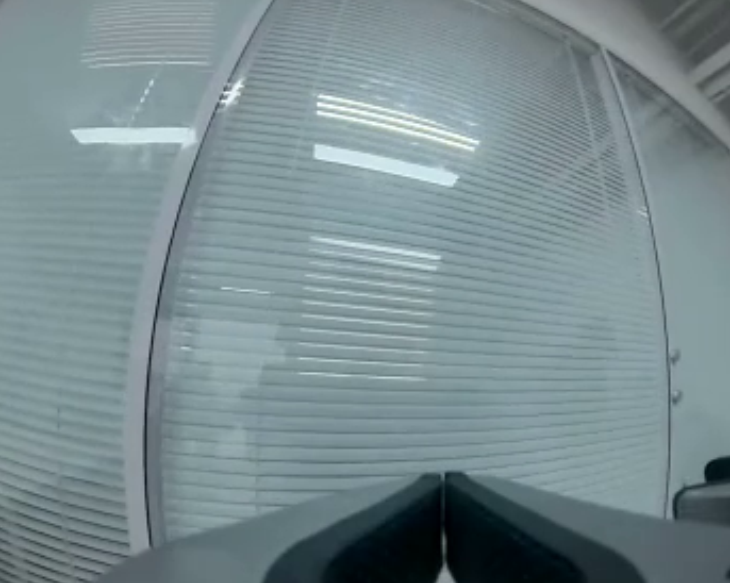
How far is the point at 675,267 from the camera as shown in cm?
59.8

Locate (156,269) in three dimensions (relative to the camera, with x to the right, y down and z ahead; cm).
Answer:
(-28.6, -3.4, 42.3)

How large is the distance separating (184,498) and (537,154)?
847 mm

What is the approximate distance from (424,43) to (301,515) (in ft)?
2.603

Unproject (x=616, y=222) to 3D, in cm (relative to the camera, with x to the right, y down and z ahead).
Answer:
(55.6, -17.3, 58.3)

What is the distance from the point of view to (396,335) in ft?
1.500

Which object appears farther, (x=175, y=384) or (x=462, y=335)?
(x=462, y=335)

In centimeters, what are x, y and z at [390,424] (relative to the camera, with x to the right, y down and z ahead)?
(3.2, 18.8, 43.2)

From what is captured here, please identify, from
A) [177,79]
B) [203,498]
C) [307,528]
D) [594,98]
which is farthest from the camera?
[594,98]

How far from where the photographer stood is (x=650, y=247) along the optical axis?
0.589m

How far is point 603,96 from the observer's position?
2.255 feet

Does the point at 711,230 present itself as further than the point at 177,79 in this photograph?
Yes

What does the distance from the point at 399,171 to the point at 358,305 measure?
23.2 centimetres

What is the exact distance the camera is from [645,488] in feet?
1.508

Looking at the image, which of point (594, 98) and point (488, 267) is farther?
point (594, 98)

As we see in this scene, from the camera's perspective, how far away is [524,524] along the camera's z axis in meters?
0.058

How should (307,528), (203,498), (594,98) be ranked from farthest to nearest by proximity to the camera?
(594,98)
(203,498)
(307,528)

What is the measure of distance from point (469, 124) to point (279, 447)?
0.633 meters

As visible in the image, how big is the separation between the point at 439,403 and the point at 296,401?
204 mm

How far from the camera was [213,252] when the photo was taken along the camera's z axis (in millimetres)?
444

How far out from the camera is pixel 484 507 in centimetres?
7.1

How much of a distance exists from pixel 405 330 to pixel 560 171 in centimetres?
48.7

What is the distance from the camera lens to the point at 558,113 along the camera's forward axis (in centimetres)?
62.2
